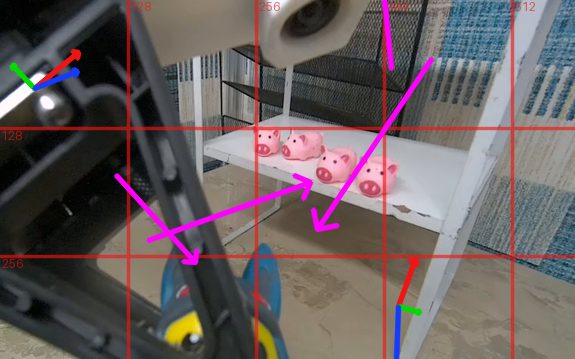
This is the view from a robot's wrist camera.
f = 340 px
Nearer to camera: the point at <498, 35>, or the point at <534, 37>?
The point at <534, 37>.

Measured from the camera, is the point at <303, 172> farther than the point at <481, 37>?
No.

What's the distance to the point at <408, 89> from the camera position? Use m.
0.613 meters.

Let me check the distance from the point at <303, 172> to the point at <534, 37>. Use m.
0.190 meters.

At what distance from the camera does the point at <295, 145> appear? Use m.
0.391 meters.

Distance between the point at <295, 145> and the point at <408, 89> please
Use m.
0.301 meters.

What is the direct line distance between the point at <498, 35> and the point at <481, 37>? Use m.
0.020 meters.

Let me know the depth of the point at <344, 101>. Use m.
0.703 meters.

